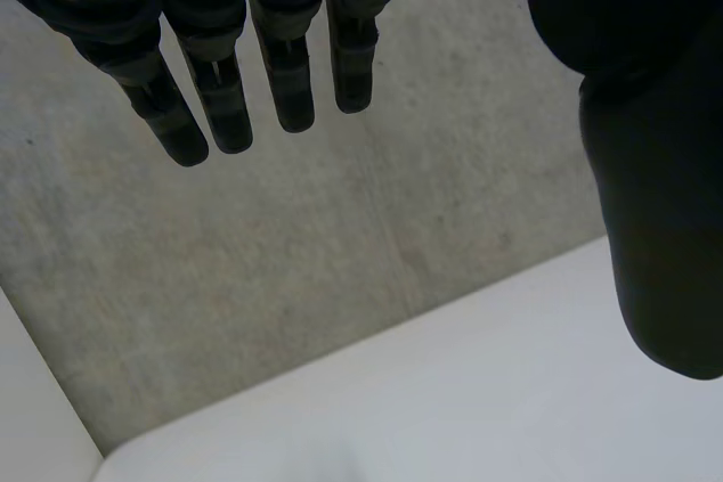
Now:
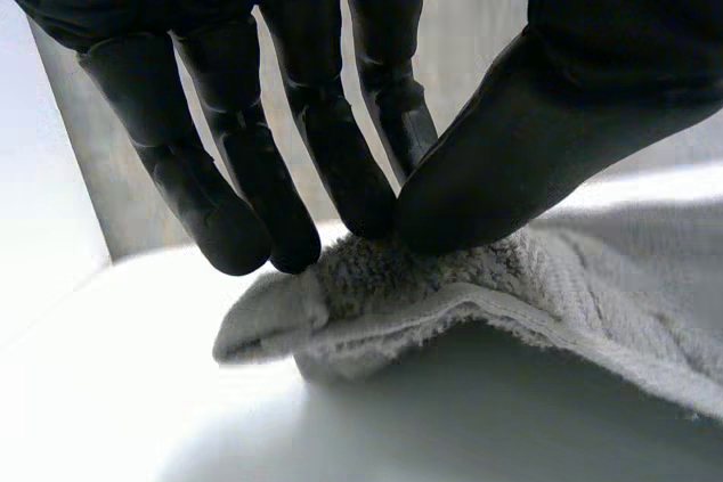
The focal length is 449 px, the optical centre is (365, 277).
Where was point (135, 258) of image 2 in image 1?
[122, 448]
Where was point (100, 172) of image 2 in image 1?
[80, 386]
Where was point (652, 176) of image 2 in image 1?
[530, 272]
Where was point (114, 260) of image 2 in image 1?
[106, 455]
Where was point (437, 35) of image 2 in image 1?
[331, 215]
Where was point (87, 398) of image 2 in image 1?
out of view
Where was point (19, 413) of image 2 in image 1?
out of view
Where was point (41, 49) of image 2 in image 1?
[16, 306]
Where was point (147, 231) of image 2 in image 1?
[128, 422]
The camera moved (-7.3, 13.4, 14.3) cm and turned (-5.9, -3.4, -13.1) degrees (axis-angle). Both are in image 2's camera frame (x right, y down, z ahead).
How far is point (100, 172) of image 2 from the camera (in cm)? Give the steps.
In image 1: (80, 386)
Lens distortion: small
Without the rotation = (80, 386) rotated by (5.9, 3.4, 13.1) degrees = (108, 275)
Parallax in y = 275 - 172 = 103 px
Pixels from centre = 275 - 277 = -2 px
Depth = (focal length · move down - pixels from centre · move ahead) / parallax = (449 · 13.4 - (-2) · 14.3) / 103 = (6016.6 - (-28.6)) / 103 = 6045.2 / 103 = 58.7 cm
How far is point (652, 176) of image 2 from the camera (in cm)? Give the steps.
In image 1: (530, 272)
Lens distortion: small
Without the rotation = (530, 272) rotated by (5.9, 3.4, 13.1) degrees = (563, 267)
Parallax in y = 267 - 176 = 91 px
Pixels from centre = 267 - 277 = -10 px
Depth = (focal length · move down - pixels from centre · move ahead) / parallax = (449 · 13.4 - (-10) · 14.3) / 91 = (6016.6 - (-143)) / 91 = 6159.6 / 91 = 67.7 cm
